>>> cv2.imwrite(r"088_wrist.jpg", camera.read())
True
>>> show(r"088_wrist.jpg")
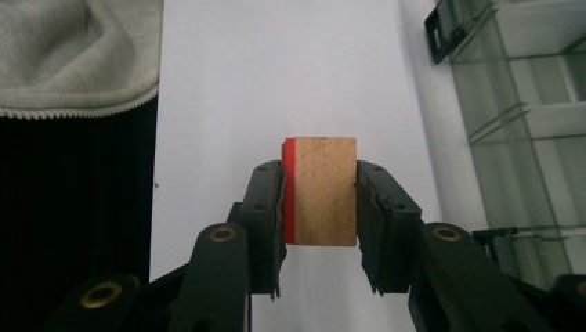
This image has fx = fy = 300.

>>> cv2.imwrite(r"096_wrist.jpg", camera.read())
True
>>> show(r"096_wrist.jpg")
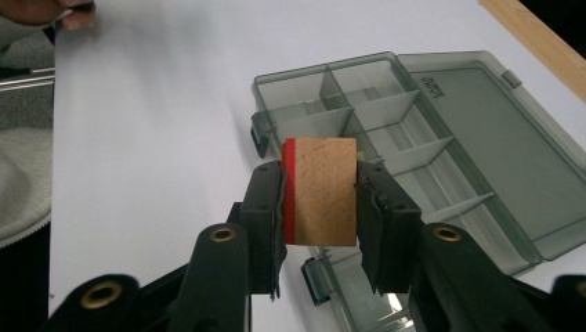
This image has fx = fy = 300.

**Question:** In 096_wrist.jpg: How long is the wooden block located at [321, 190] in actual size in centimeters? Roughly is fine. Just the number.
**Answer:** 3

